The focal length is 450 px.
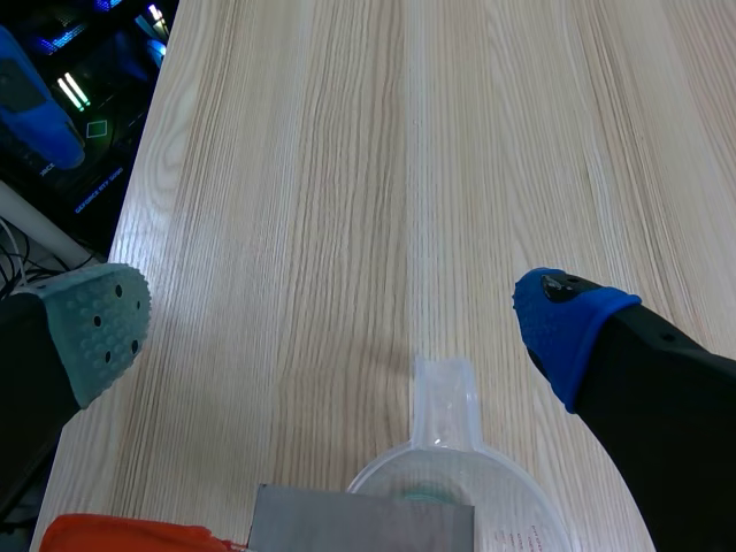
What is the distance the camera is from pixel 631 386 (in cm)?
7.8

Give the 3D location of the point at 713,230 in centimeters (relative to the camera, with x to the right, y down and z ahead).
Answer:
(25.7, -3.3, 33.6)

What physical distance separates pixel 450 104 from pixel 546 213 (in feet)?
0.41

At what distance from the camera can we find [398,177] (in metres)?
0.35

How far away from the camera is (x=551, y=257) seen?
323mm

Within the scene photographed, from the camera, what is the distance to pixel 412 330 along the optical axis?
0.978ft

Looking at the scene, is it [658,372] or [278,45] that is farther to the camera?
[278,45]

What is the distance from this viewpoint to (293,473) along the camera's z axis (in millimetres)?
259

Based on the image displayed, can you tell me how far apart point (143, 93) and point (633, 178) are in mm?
1054

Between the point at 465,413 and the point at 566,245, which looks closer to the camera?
the point at 465,413

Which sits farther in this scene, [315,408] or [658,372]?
[315,408]

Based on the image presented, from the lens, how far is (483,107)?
0.38 metres

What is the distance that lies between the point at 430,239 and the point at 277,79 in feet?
0.65

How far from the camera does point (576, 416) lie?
0.909 ft

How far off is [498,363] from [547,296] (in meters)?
0.20

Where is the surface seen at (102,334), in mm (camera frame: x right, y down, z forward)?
(-59, 13, 97)

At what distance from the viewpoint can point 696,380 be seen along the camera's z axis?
65 millimetres

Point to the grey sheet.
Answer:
(362, 523)
